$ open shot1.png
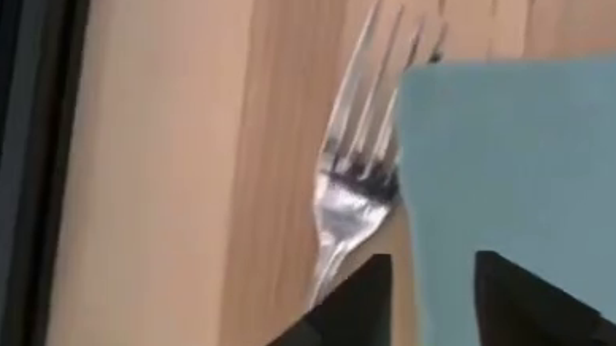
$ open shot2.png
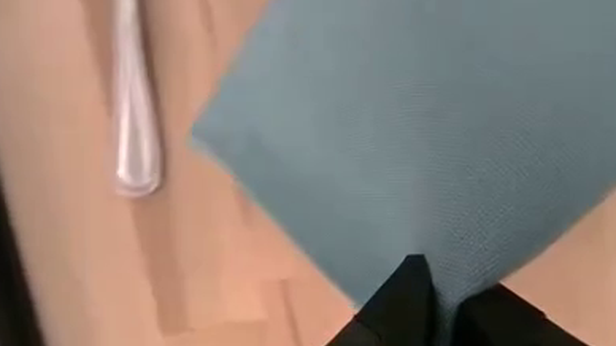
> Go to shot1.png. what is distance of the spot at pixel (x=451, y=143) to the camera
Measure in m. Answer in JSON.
{"answer_m": 0.157}
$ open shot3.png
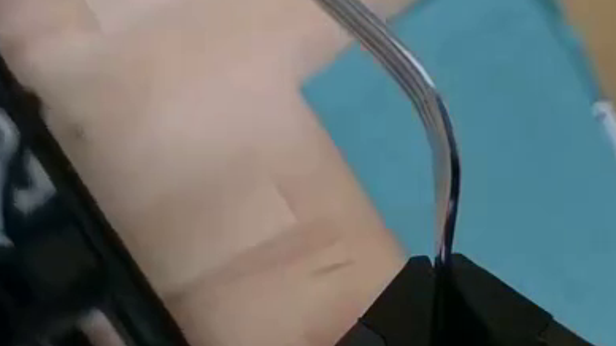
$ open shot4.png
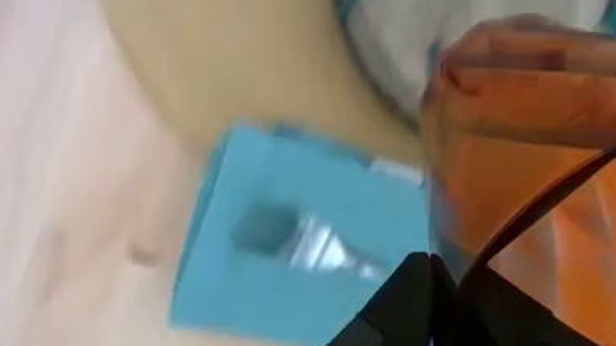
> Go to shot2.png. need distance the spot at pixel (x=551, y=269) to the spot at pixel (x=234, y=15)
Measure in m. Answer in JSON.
{"answer_m": 0.145}
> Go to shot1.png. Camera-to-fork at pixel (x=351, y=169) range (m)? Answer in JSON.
{"answer_m": 0.160}
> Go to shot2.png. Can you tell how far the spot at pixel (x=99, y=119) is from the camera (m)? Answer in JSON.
{"answer_m": 0.209}
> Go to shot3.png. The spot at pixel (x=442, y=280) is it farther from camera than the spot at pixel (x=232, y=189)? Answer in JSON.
{"answer": false}
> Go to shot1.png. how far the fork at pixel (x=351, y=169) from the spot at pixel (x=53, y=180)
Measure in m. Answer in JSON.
{"answer_m": 0.091}
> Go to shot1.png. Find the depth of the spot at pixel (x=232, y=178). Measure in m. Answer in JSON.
{"answer_m": 0.165}
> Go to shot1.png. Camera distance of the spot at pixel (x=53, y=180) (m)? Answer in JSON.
{"answer_m": 0.170}
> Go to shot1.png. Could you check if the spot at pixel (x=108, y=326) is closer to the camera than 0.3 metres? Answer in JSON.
{"answer": true}
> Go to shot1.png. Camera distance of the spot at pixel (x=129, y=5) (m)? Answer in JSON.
{"answer_m": 0.173}
